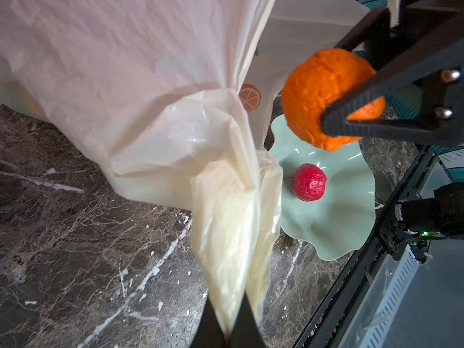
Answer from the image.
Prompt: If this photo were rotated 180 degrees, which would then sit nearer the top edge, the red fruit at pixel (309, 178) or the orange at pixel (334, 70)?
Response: the red fruit

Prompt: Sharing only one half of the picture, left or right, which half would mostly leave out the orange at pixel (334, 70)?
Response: left

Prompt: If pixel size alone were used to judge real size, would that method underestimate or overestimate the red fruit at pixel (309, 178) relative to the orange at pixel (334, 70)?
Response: underestimate

